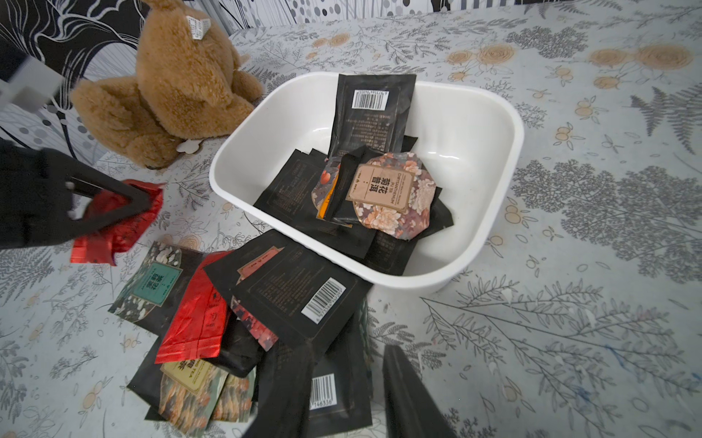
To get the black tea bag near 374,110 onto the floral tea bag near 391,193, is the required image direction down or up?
down
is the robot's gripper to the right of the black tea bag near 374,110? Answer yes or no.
no
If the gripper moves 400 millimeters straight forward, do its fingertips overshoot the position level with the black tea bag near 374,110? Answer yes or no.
yes
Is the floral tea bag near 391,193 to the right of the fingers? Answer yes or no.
yes
